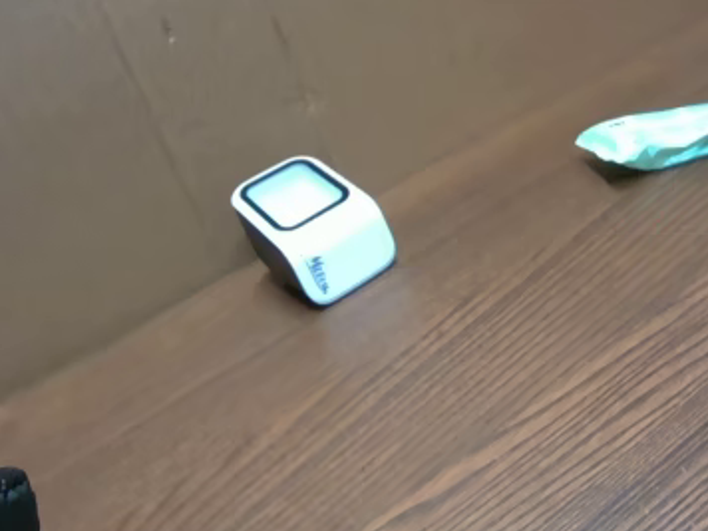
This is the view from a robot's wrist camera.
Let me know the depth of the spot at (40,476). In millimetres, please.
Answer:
The spot at (40,476) sits about 453 mm away.
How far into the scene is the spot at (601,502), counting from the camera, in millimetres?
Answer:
Maybe 284 mm.
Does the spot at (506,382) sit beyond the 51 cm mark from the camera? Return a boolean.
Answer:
false
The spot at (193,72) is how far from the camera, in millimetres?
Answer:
Maybe 591 mm.
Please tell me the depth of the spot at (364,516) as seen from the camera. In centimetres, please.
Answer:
The spot at (364,516) sits about 32.3 cm away.
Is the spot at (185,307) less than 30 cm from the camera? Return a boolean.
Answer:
false
